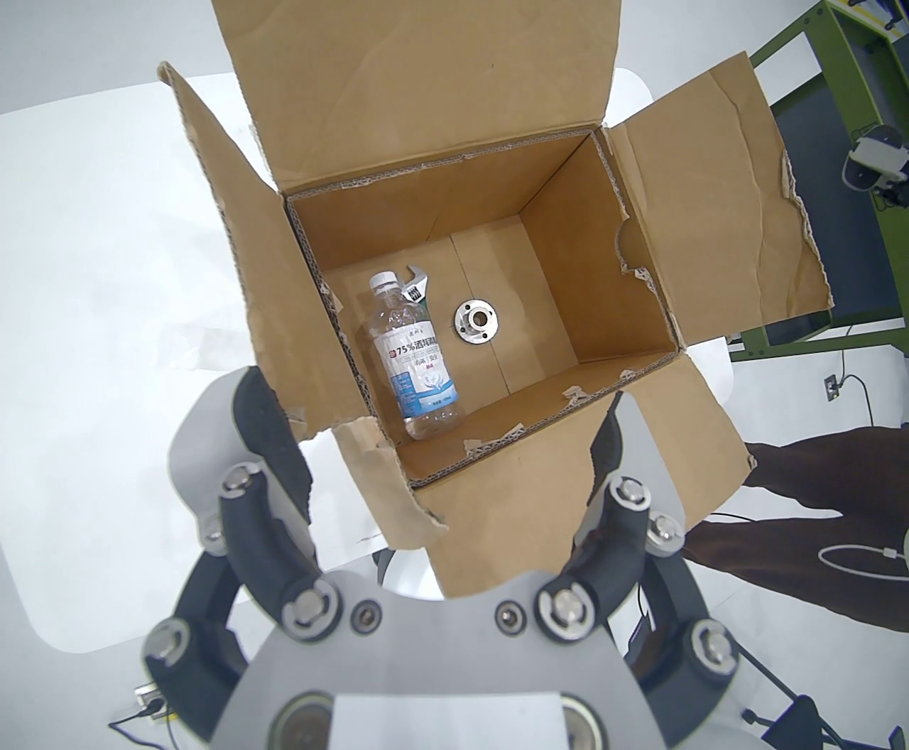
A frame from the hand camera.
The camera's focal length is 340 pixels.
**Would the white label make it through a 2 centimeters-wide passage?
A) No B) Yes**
A)

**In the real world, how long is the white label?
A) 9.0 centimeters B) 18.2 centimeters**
A)

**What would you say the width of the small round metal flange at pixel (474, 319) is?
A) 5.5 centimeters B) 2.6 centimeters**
A)

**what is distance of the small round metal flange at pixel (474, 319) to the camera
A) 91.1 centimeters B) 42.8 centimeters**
B)

